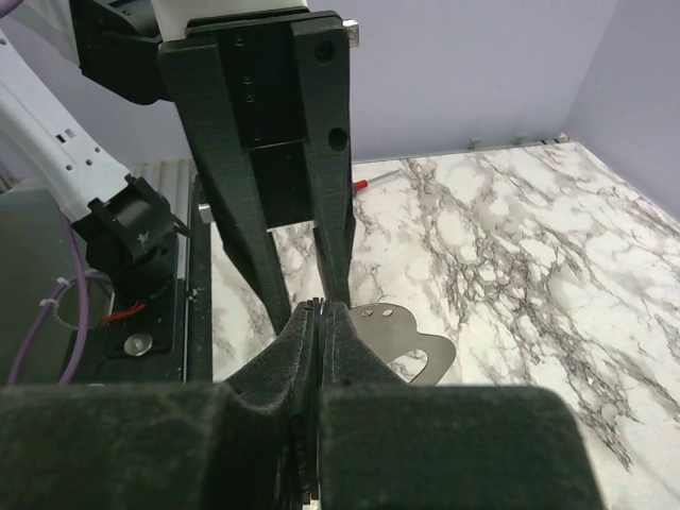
(1) Pick the nearer of point [529, 166] and point [204, 275]. Answer in a sentence.
Solution: The nearer to the camera, of point [529, 166] and point [204, 275], is point [204, 275].
(2) What depth does the camera see point [356, 271] at? Answer in a sentence.
Solution: The distance between the camera and point [356, 271] comes out to 55.5 centimetres.
(3) Between point [380, 203] and point [204, 275], what's the distance? Tell me briefly.
Solution: The estimated distance from point [204, 275] to point [380, 203] is 28.7 centimetres.
